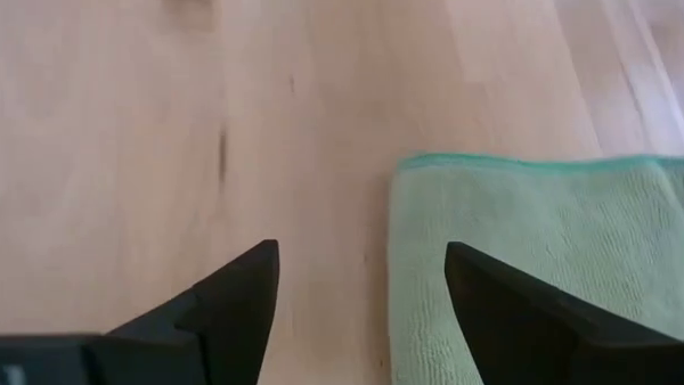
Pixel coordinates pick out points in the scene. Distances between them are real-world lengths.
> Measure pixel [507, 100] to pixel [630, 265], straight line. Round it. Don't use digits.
Five inches
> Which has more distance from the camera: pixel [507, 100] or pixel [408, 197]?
Pixel [507, 100]
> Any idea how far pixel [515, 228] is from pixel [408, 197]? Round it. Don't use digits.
Three inches
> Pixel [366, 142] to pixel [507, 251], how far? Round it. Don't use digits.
Four inches
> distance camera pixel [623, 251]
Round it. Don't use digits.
Nine inches
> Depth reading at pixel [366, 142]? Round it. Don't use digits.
Eight inches
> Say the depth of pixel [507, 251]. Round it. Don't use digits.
Eight inches
